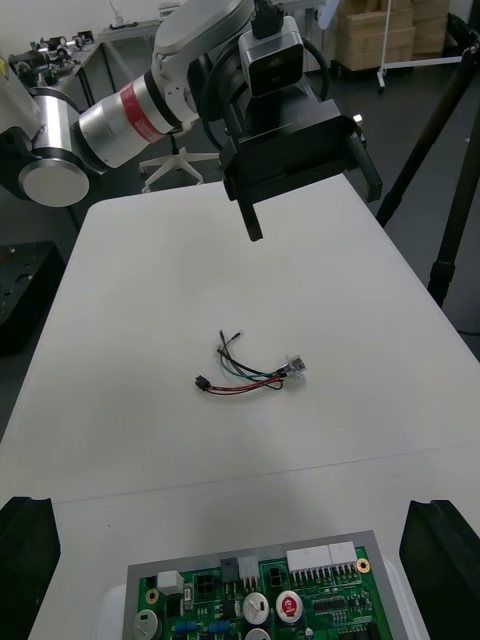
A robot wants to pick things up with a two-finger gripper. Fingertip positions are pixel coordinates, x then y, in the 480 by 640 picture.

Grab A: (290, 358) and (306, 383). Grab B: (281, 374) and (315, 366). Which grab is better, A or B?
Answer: A

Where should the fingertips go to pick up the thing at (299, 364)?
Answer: [[284, 358], [306, 387]]

